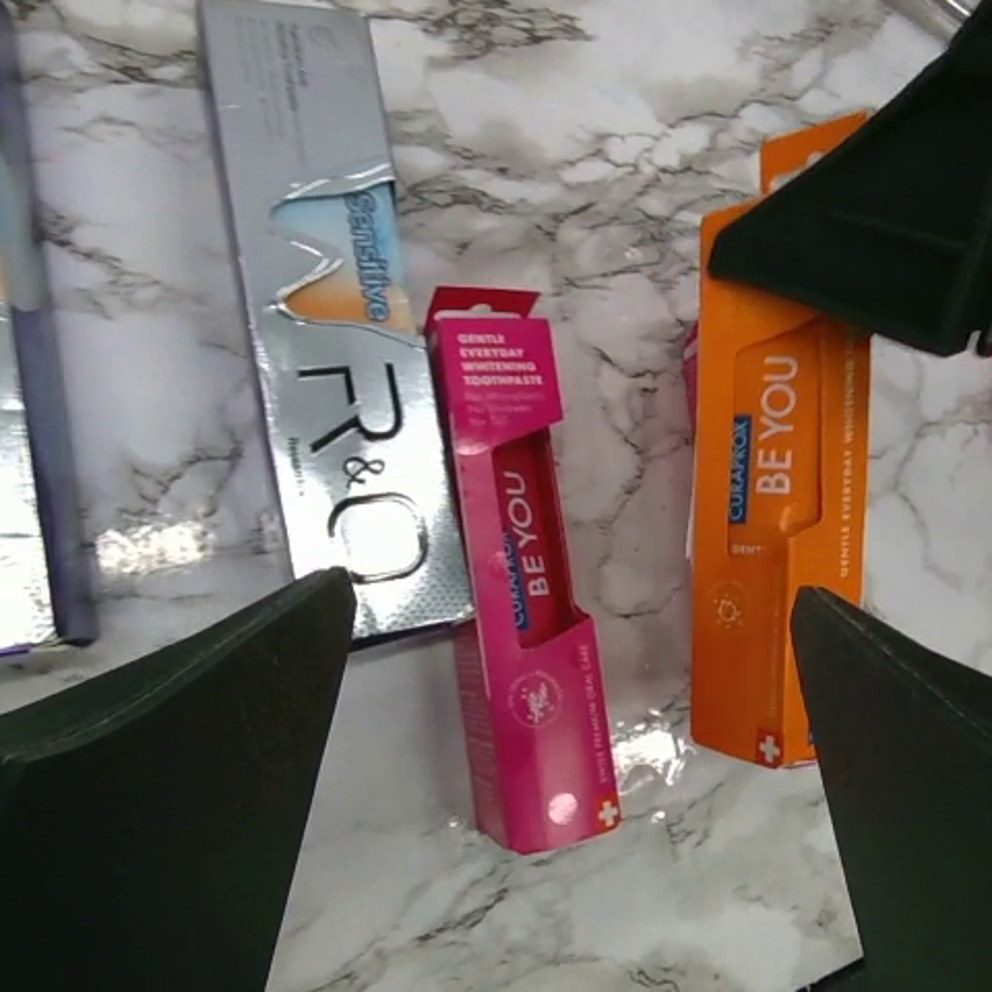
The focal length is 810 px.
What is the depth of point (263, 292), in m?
0.22
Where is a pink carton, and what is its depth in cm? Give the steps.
Position in the image: (525, 656)
Edges: (473, 290), (553, 848)
Apparent size = sqrt((553 - 473)^2 + (848 - 290)^2) = 564 px
Real size ≈ 17.2 cm
Depth = focal length * real size / apparent size = 810 * 17.2 / 564 = 24.7 cm
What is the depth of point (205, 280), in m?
0.25
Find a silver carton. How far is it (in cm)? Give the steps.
Position in the image: (288, 71)
Edges: (250, 326), (406, 298)
Apparent size = sqrt((406 - 250)^2 + (326 - 298)^2) = 158 px
Real size ≈ 4.4 cm
Depth = focal length * real size / apparent size = 810 * 4.4 / 158 = 22.6 cm
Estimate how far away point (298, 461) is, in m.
0.21
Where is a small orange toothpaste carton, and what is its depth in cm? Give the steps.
Position in the image: (784, 370)
Edges: (773, 765), (786, 303)
Apparent size = sqrt((786 - 773)^2 + (765 - 303)^2) = 462 px
Real size ≈ 12.7 cm
Depth = focal length * real size / apparent size = 810 * 12.7 / 462 = 22.3 cm
